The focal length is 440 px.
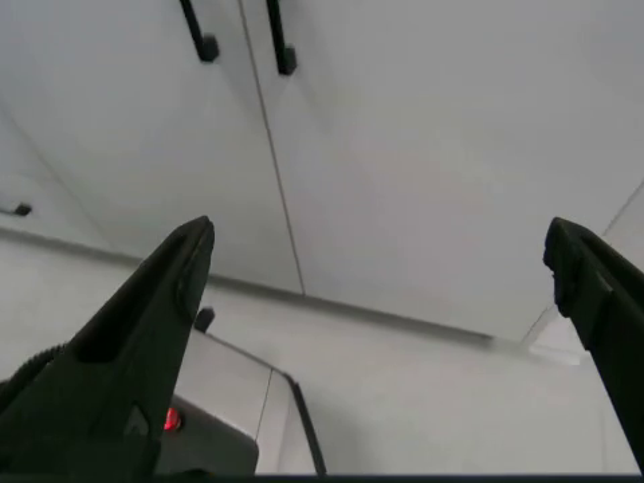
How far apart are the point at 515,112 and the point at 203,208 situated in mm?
470

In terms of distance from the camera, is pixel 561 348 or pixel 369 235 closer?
pixel 369 235

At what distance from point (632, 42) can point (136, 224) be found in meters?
0.76

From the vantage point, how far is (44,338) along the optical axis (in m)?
0.94

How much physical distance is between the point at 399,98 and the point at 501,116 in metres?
0.09

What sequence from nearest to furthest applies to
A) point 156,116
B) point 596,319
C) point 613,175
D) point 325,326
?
point 596,319 < point 613,175 < point 156,116 < point 325,326

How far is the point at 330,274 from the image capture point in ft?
2.40

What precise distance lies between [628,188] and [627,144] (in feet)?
0.18

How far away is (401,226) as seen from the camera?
0.56 m

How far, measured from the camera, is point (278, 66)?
401 mm

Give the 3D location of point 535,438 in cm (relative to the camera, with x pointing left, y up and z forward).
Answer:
(-36.4, -33.5, 72.2)

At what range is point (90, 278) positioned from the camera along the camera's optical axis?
996 mm

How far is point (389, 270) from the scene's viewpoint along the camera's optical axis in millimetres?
659

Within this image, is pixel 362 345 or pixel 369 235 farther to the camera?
pixel 362 345

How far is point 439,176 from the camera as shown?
46.9 cm

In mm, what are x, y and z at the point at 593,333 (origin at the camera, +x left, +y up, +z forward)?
(-61, -21, 95)

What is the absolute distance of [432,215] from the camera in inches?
20.64

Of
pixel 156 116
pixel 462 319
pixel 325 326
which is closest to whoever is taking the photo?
pixel 156 116

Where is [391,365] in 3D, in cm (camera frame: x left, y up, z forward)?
(-13.0, -23.5, 82.4)

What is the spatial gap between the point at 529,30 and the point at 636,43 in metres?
0.07

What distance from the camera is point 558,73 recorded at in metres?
0.33

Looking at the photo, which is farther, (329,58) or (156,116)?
(156,116)

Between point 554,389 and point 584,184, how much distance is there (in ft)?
1.60
